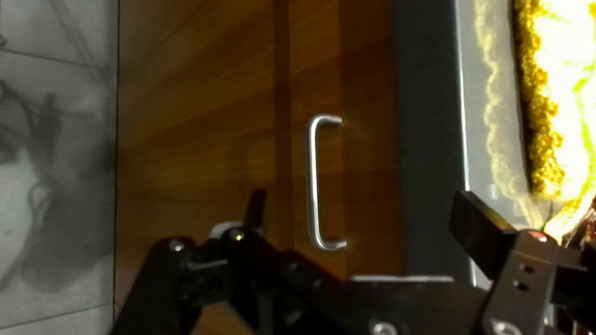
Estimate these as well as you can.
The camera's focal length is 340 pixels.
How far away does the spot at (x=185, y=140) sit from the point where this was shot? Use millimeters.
492

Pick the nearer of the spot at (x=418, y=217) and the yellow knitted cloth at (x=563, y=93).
spot at (x=418, y=217)

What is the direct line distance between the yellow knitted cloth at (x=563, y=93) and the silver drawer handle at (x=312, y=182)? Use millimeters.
188

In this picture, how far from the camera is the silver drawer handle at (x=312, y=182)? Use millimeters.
242

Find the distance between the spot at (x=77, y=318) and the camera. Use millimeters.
794

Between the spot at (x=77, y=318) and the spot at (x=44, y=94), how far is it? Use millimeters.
520

